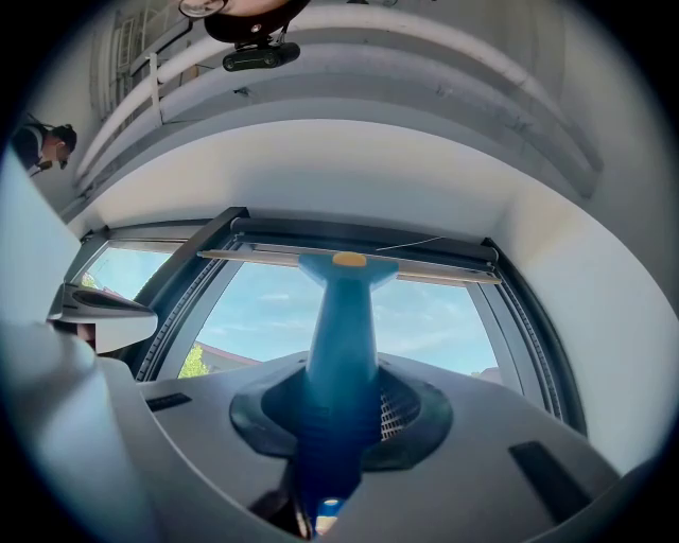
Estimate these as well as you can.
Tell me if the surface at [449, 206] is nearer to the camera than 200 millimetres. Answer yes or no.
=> no
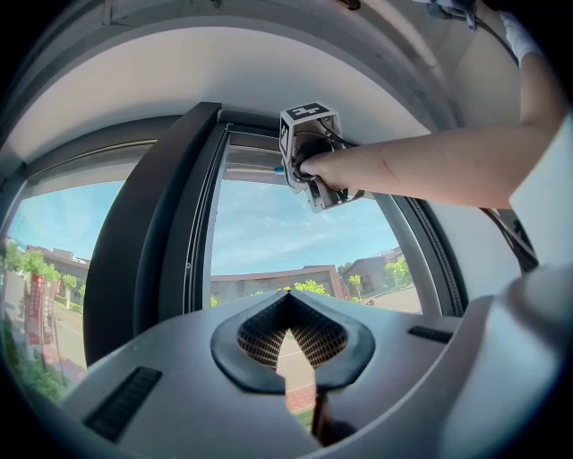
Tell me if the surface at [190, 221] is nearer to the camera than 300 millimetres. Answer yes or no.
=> yes
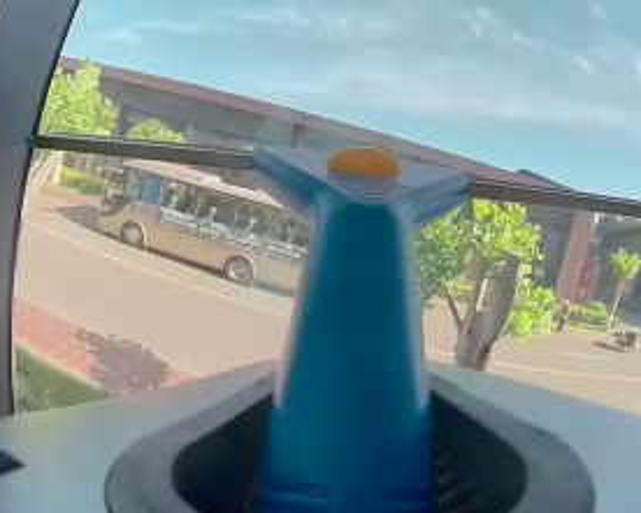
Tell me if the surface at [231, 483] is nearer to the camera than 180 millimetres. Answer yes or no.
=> yes
